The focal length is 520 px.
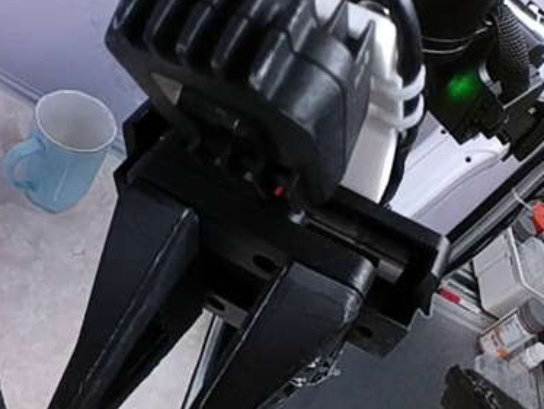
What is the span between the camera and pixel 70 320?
0.449 metres

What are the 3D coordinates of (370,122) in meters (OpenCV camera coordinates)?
(0.022, -0.018, 0.112)

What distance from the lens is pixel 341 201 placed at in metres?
0.133

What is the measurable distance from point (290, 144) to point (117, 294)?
7.2 cm

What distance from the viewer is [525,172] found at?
2.025ft

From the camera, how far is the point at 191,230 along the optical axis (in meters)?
0.130

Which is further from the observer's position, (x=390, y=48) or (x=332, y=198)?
(x=332, y=198)

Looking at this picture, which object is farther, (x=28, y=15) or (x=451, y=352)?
(x=451, y=352)

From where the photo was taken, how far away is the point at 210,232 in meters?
0.136

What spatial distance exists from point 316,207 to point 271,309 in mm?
32

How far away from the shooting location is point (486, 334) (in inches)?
28.72

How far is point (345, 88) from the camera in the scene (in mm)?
63

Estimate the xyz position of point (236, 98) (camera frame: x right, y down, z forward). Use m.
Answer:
(-0.004, -0.013, 0.063)

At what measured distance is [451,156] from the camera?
1.405ft

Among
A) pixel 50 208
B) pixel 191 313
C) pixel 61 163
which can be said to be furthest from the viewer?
pixel 50 208

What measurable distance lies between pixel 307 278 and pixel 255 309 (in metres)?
0.014

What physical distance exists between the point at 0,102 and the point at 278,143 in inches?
23.55

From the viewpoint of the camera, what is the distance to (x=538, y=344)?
717 millimetres

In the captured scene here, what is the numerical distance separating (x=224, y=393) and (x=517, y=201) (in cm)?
61.7

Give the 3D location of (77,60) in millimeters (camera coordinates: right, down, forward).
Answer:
(-256, -189, 626)

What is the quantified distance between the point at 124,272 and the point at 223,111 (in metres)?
0.062

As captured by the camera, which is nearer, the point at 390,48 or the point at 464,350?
the point at 390,48

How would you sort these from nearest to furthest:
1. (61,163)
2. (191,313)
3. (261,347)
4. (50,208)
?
(261,347)
(191,313)
(61,163)
(50,208)
